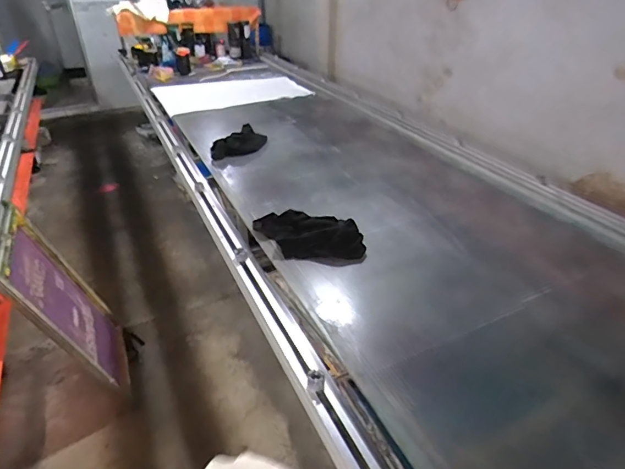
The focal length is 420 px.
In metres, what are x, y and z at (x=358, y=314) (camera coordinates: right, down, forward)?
(0.121, 0.209, 1.093)

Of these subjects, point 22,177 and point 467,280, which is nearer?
point 467,280

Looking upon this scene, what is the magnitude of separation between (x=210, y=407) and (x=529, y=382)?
1260 mm

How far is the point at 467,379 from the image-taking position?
0.961 m

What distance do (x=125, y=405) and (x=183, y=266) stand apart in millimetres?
921

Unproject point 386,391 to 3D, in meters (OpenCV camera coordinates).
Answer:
(0.161, 0.340, 0.910)

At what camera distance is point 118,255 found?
2542mm

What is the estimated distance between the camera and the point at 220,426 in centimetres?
168.3

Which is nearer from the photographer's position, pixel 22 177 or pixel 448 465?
pixel 448 465

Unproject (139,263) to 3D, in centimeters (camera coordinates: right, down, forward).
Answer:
(-104.4, 17.4, 252.6)

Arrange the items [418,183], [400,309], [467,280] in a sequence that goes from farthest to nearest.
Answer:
[418,183] → [467,280] → [400,309]

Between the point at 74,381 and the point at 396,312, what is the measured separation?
1426 millimetres

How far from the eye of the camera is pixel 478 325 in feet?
3.549

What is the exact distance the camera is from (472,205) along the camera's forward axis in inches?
63.00

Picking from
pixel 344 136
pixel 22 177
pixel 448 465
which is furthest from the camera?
pixel 22 177

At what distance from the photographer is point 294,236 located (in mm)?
1345

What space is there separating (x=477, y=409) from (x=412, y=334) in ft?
0.768

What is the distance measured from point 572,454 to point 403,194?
104.1 cm

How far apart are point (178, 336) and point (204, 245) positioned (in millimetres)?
634

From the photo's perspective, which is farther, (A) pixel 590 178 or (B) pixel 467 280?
(A) pixel 590 178

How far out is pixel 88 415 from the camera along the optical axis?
166.2 centimetres

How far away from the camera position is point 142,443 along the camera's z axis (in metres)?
1.580

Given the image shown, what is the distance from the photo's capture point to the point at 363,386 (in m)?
0.929
